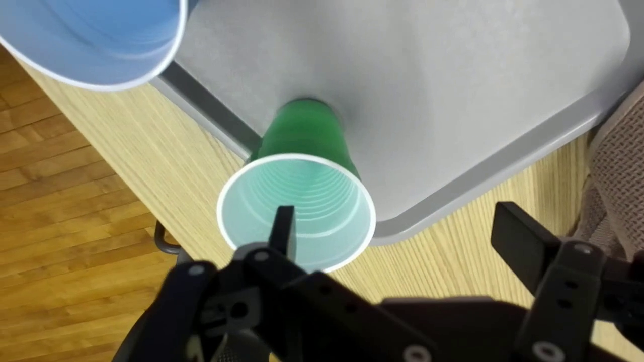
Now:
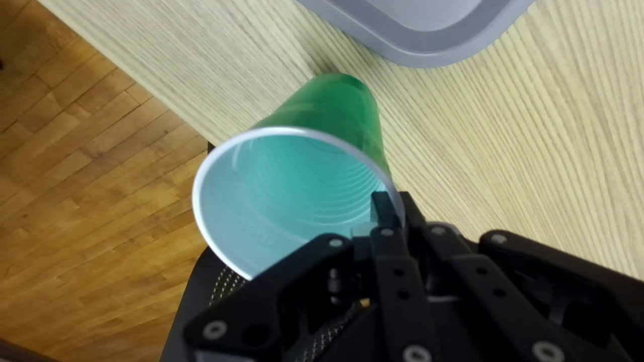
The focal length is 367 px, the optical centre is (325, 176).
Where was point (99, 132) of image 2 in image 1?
[46, 157]
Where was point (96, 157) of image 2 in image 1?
[34, 180]
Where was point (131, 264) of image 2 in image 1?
[33, 292]
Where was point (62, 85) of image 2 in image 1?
[22, 107]
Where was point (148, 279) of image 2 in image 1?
[48, 312]
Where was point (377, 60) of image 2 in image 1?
hidden
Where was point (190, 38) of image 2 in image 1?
[199, 190]
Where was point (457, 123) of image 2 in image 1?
[376, 275]
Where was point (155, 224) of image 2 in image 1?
[75, 256]
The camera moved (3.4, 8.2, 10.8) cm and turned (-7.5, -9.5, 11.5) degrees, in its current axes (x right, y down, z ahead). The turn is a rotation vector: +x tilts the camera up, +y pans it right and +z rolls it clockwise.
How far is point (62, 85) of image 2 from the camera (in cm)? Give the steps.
In image 1: (22, 107)
Lens distortion: small
Without the rotation = (22, 107) rotated by (7.5, 9.5, -11.5) degrees = (96, 118)
Parallax in x = 96 - 62 = 34 px
Pixels from centre = 96 - 325 = -229 px
Depth = (focal length * move right - pixels from centre * move ahead) / parallax = (367 * 3.4 - (-229) * 10.8) / 34 = (1247.8 - (-2473.2)) / 34 = 3721 / 34 = 109.4 cm
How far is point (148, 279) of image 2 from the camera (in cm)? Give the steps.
In image 1: (48, 312)
Lens distortion: small
Without the rotation = (48, 312) rotated by (7.5, 9.5, -11.5) degrees = (165, 289)
Parallax in x = 165 - 148 = 17 px
Pixels from centre = 165 - 325 = -160 px
Depth = (focal length * move right - pixels from centre * move ahead) / parallax = (367 * 3.4 - (-160) * 10.8) / 17 = (1247.8 - (-1728)) / 17 = 2975.8 / 17 = 175.0 cm
